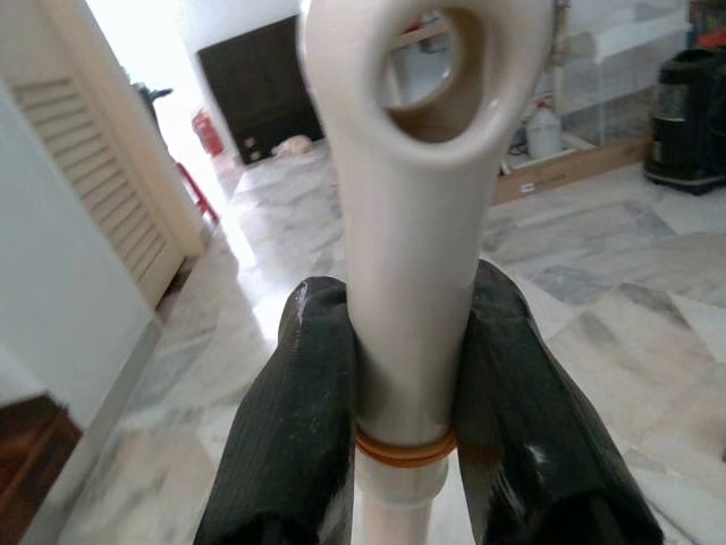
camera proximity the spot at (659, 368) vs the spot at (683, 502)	the spot at (683, 502)
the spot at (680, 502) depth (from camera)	78.9 cm
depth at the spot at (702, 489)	79.4 cm
